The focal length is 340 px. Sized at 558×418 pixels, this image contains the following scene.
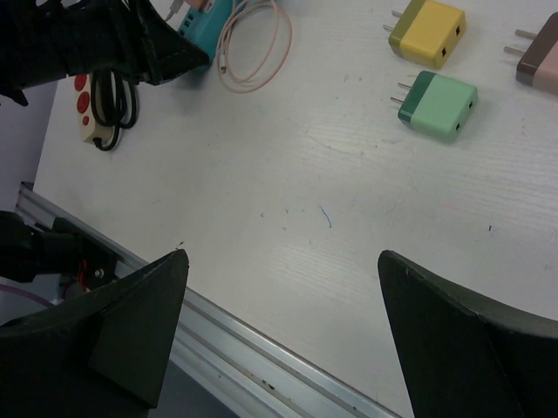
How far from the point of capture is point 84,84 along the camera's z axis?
0.549 m

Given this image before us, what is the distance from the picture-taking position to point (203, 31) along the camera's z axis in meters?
0.405

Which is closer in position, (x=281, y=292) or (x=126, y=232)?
(x=281, y=292)

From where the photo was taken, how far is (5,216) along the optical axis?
0.460 m

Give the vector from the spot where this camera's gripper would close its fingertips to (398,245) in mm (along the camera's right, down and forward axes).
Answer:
(96, 8, 139)

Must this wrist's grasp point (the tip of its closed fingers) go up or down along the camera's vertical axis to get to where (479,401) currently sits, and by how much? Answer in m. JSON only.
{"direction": "down", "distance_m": 0.022}

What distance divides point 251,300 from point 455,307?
0.996 ft

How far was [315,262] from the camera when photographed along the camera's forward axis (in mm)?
329

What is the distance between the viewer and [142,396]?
0.331ft

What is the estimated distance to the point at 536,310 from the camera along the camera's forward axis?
0.767 feet

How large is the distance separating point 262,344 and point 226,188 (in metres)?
0.177

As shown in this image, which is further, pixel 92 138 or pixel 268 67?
pixel 92 138

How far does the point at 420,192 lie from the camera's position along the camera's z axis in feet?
0.924

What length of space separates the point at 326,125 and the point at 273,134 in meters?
0.064

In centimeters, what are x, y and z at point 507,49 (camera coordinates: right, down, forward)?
(16.6, -12.4, 25.3)

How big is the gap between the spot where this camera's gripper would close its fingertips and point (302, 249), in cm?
19.0

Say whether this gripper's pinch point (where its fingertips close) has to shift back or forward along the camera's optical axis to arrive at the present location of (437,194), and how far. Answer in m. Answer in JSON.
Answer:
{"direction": "forward", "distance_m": 0.125}

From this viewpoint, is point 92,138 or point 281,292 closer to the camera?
point 281,292

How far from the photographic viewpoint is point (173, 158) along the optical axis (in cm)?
45.8

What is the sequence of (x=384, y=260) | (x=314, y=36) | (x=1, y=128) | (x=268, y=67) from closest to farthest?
(x=384, y=260)
(x=314, y=36)
(x=268, y=67)
(x=1, y=128)

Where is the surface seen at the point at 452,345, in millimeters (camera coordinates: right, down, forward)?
(40, 32, 82)

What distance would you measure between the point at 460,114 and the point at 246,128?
226 millimetres

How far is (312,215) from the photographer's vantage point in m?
0.335

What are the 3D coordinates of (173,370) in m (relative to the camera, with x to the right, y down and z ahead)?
(-0.138, 0.193, 0.420)

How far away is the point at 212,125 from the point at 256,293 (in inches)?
8.30

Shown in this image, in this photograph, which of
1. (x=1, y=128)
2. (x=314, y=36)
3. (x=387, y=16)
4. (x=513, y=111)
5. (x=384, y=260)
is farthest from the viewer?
(x=1, y=128)

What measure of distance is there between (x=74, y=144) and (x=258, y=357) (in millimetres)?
519
